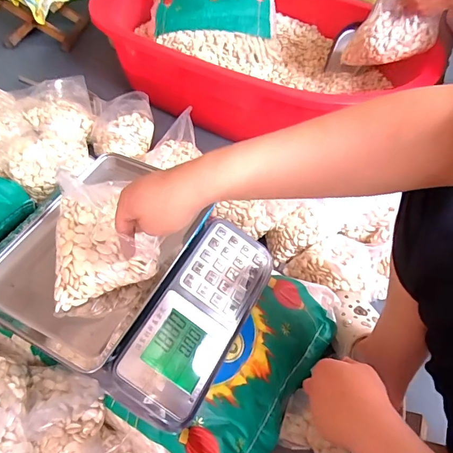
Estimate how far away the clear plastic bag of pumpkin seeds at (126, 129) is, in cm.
97.8
